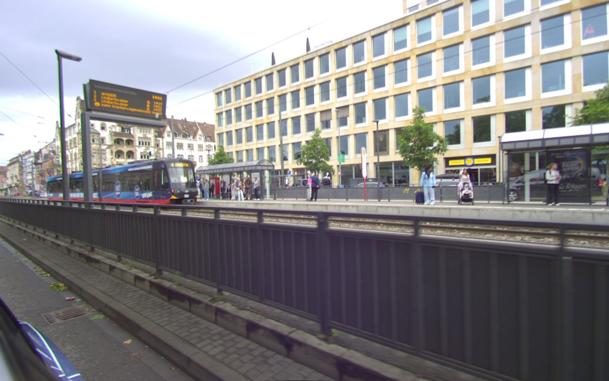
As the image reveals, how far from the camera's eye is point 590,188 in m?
12.4

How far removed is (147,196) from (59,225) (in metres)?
15.6

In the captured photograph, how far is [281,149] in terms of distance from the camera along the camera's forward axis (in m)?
41.8

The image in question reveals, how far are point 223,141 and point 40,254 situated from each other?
174ft

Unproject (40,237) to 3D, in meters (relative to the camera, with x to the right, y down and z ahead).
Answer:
(-6.99, 1.25, 8.52)

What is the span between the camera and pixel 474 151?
1224 inches

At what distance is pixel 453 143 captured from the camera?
3721cm

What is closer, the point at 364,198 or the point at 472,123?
the point at 364,198

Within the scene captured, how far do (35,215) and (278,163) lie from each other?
40.1 metres

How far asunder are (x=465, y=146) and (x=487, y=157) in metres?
2.28

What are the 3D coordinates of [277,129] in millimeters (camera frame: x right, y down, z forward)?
(-3528, -9005, 49114)

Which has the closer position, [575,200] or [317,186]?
[575,200]

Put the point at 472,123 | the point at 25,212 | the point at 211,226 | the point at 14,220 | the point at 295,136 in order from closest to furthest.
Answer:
the point at 211,226, the point at 25,212, the point at 14,220, the point at 472,123, the point at 295,136

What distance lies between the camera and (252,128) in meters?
52.8

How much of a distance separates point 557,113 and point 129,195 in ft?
227

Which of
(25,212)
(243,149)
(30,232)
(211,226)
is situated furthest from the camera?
(243,149)

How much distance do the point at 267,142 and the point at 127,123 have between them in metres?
43.6

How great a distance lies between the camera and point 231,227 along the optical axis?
8.38 m

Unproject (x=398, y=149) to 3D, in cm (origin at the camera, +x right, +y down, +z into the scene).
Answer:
(936, -371, 2991)

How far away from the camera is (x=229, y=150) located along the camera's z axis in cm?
5717

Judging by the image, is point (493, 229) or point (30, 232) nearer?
point (493, 229)

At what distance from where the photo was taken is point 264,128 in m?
51.1

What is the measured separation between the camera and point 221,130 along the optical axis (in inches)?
2305
